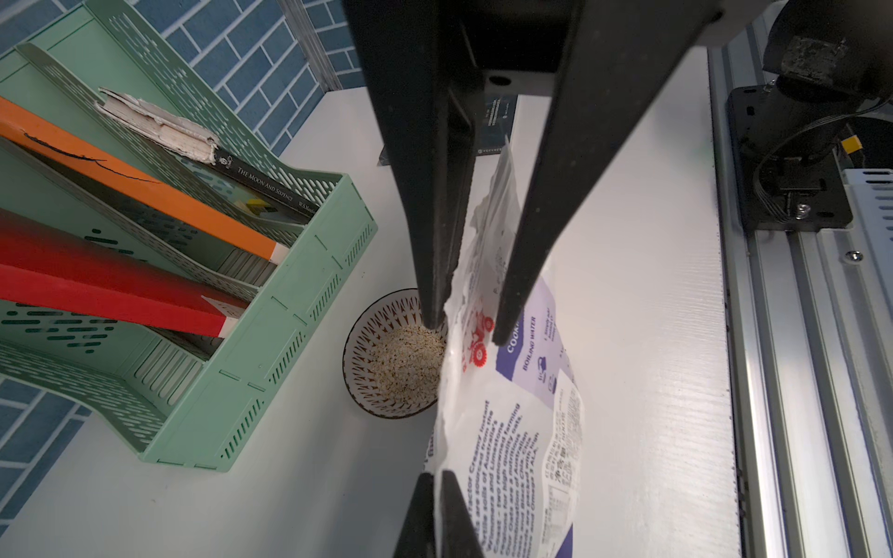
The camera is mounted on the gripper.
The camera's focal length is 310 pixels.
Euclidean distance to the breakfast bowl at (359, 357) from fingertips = 0.212m.
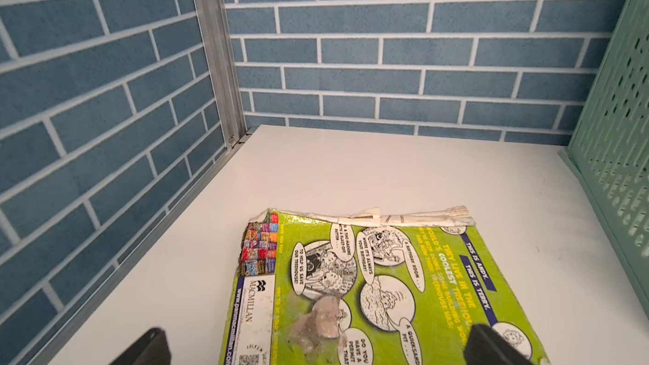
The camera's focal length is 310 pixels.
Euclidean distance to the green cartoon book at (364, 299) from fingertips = 0.127m.
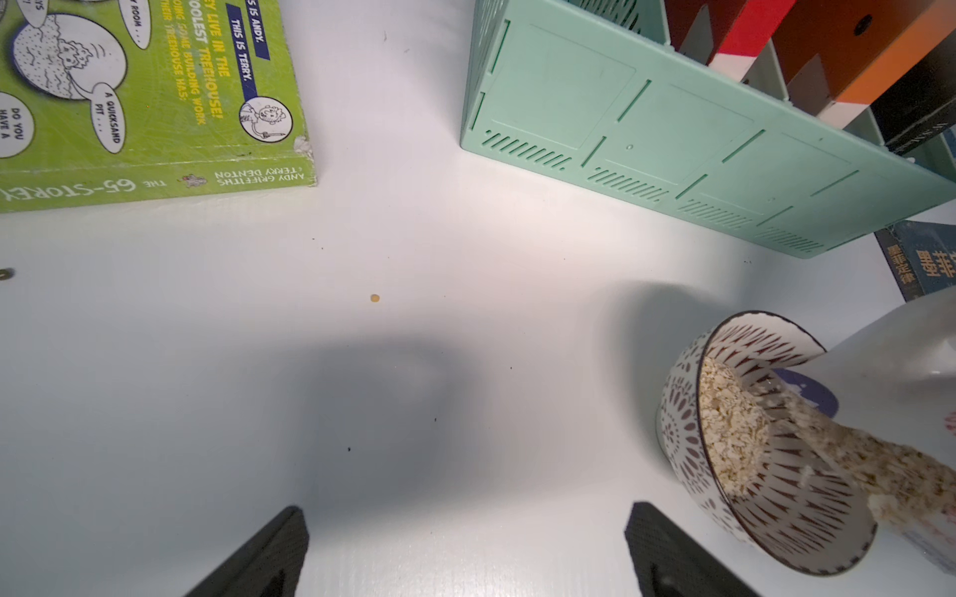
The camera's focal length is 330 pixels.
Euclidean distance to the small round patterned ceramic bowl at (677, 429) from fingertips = 0.127m.
